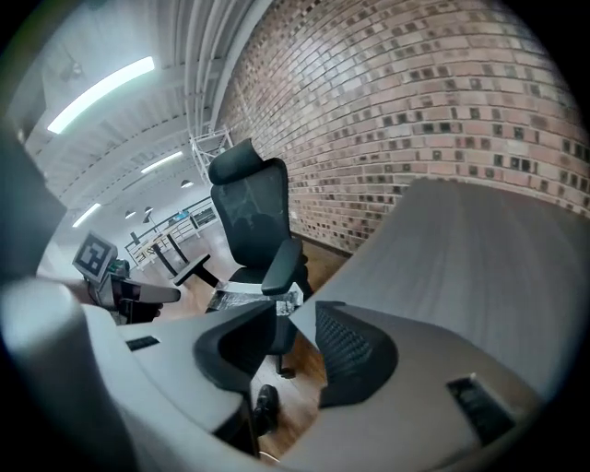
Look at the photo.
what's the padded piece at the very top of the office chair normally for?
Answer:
It's a headrest, used to support the head of whoever is sitting in the chair.
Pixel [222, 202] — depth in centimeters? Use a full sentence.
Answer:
Looking through the camera, pixel [222, 202] is about 73.2 cm away.
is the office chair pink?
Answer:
No, the office chair is black.
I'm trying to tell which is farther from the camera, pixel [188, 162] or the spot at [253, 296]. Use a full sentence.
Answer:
Of pixel [188, 162] and the spot at [253, 296], the more remote from the camera is pixel [188, 162].
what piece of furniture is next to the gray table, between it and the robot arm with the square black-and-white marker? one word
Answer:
Chair
